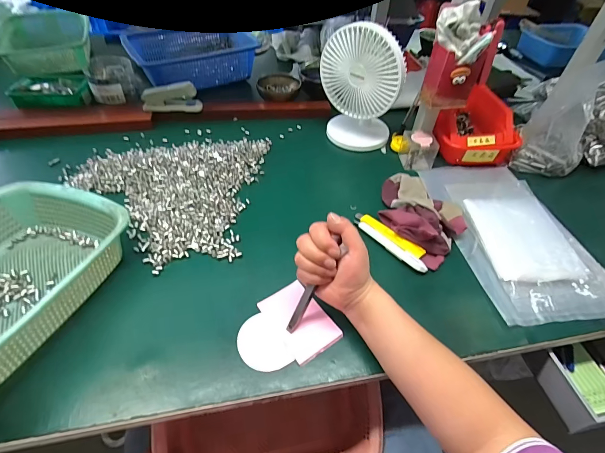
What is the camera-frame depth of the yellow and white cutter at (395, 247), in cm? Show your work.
Opposite edges: (355, 219), (427, 267)
Real span parallel to the image plane ≈ 13.7 cm
Apparent span = √((427 − 355)² + (267 − 219)²) = 87 px
Focal length ≈ 340 px
Depth = focal length × real span ÷ apparent span = 340 × 13.7 ÷ 87 = 53.5 cm
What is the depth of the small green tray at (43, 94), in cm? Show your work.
Opposite edges: (5, 94), (89, 90)
Real span parallel to the image plane ≈ 19.4 cm
Apparent span = √((89 − 5)² + (94 − 90)²) = 84 px
Depth = focal length × real span ÷ apparent span = 340 × 19.4 ÷ 84 = 78.5 cm
